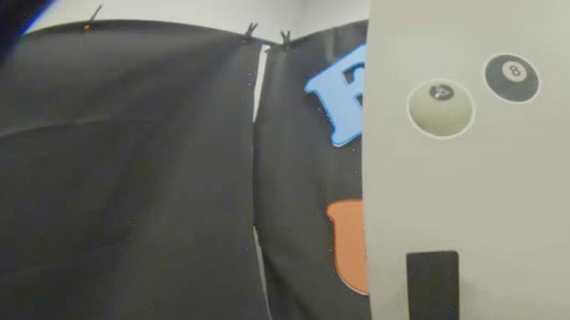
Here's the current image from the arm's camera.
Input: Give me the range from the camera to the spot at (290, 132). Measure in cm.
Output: About 118.8 centimeters.
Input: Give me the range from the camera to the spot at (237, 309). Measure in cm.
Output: About 99.7 centimeters.
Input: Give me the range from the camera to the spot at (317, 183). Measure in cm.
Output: About 107.3 centimeters.
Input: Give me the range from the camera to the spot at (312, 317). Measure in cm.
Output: About 95.8 centimeters.
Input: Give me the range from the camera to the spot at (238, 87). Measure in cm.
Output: About 121.0 centimeters.
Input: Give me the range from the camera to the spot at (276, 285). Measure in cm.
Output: About 108.1 centimeters.
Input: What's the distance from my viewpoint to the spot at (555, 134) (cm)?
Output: About 19.9 centimeters.
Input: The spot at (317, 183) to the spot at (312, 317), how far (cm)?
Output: About 46.5 centimeters.
